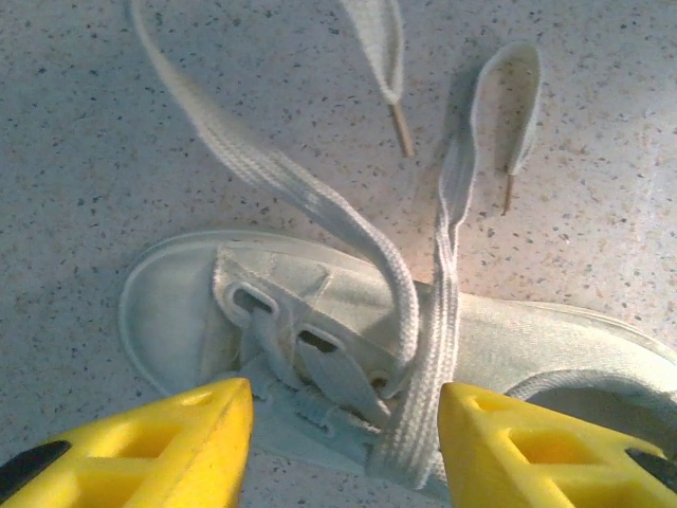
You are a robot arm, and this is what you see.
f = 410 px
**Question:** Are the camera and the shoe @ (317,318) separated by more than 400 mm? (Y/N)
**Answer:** N.

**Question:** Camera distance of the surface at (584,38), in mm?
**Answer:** 195 mm.

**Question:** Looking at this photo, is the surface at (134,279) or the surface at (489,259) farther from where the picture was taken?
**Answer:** The surface at (489,259).

